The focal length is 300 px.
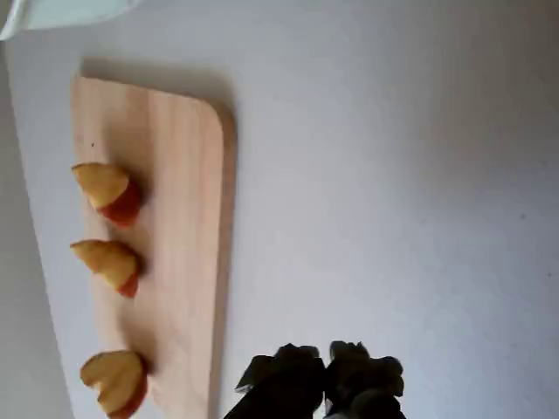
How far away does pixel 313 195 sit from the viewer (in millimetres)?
101

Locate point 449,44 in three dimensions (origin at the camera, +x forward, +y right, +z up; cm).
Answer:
(6.9, 4.4, 4.2)

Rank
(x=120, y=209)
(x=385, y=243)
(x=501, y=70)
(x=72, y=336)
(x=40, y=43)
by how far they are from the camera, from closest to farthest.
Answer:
(x=501, y=70)
(x=385, y=243)
(x=120, y=209)
(x=40, y=43)
(x=72, y=336)

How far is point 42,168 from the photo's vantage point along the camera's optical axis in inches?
11.15

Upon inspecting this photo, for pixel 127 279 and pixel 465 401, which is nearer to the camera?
pixel 465 401

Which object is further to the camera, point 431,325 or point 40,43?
point 40,43

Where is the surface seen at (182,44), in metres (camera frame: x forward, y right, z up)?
(0.123, -0.029, 0.075)

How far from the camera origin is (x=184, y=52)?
123 millimetres

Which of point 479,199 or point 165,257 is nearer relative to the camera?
point 479,199

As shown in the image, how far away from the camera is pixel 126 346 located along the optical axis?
0.718ft

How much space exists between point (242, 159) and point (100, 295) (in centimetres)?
17.7

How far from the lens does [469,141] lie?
0.232 feet

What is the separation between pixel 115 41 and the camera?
0.154m

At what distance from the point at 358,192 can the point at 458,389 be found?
6.4 cm

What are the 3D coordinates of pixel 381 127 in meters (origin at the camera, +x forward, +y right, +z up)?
(0.082, 0.034, 0.028)

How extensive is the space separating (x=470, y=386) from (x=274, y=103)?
0.103 meters

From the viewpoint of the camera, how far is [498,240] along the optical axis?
72 mm

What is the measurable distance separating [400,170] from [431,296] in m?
0.036

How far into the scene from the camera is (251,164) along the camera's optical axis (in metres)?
0.115

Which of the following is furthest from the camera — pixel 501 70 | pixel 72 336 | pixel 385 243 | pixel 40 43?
pixel 72 336

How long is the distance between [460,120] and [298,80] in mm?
47

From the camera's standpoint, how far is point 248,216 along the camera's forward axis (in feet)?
0.400

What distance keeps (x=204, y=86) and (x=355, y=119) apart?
0.064 m
